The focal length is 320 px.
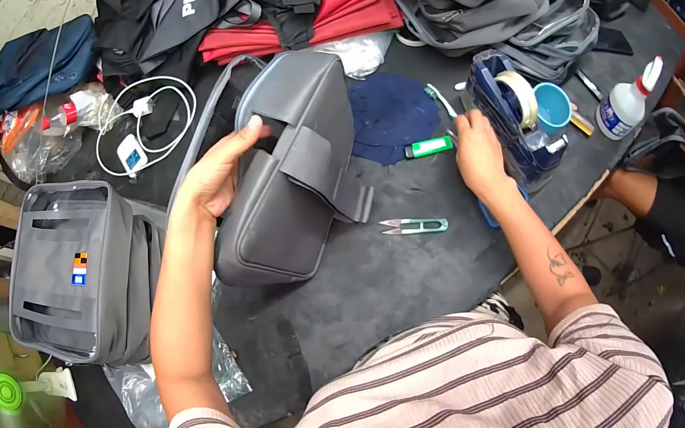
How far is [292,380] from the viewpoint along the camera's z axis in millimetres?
444

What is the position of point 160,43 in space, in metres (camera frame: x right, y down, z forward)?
(-0.377, -0.355, 0.519)

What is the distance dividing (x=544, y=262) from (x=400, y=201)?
241mm

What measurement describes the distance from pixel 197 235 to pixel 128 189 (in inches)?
17.26

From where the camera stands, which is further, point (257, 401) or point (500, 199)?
point (257, 401)

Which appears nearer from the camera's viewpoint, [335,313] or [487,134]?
[487,134]

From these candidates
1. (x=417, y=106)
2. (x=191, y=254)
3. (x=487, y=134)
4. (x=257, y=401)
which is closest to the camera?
(x=191, y=254)

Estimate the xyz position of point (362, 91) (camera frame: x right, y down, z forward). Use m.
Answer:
(0.039, -0.221, 0.549)

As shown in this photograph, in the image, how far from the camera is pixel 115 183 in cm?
61.0

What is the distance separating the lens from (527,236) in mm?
353

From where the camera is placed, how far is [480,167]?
38.2 centimetres

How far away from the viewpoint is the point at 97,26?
21.90 inches

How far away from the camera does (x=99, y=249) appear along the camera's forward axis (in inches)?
13.47

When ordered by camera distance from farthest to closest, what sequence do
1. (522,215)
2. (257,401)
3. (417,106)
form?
(417,106) → (257,401) → (522,215)

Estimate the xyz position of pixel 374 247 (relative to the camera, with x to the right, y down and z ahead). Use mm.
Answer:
(49, 51, 482)

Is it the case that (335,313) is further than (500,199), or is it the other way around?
(335,313)

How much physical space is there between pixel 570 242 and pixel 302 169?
4.398 ft

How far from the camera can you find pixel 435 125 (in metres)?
0.512

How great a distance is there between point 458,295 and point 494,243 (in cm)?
9.6

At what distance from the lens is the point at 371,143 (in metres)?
0.517

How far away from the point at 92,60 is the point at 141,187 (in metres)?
0.393

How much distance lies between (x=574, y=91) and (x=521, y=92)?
0.814 feet

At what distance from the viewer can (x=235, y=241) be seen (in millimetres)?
295
